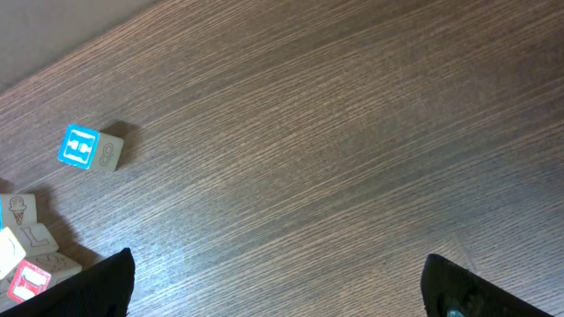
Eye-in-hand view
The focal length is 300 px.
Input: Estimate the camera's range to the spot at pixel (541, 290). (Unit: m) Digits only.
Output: 0.20
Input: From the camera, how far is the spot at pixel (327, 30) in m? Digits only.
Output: 0.24
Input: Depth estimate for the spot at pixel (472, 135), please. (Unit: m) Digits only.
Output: 0.22
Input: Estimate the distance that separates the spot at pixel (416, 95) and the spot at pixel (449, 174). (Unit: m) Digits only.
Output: 0.06
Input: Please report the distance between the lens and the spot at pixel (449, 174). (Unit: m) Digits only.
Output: 0.22
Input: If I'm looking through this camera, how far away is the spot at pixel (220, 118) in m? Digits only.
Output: 0.25
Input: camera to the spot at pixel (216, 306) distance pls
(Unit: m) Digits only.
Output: 0.23
